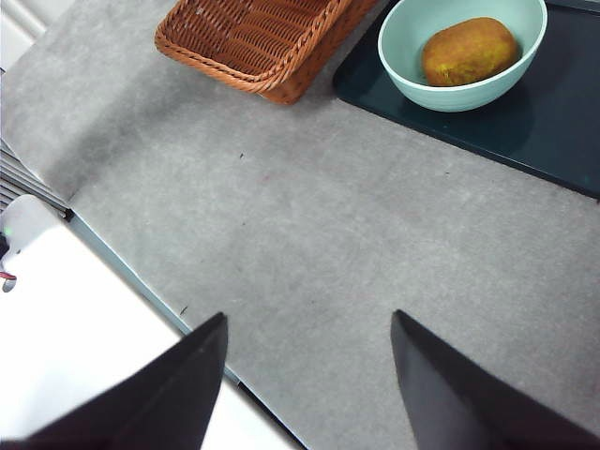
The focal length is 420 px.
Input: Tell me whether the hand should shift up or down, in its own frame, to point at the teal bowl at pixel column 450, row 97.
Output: up
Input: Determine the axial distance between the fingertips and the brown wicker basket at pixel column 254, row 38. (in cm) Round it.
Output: approx. 42 centimeters
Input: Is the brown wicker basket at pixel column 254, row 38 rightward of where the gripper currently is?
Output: no
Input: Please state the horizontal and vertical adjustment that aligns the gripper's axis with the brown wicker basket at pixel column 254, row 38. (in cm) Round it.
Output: left: 6 centimeters, up: 9 centimeters
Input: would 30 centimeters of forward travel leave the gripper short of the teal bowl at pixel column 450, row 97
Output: no
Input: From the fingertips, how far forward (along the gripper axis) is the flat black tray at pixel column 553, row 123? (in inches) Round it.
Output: approx. 9 inches
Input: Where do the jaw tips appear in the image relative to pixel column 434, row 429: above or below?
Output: above
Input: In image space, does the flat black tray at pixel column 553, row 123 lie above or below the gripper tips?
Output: above
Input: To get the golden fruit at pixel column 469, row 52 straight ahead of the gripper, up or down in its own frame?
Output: up
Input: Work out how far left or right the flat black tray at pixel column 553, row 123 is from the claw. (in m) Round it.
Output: right: 0.19 meters
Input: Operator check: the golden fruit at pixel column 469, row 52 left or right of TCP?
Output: right
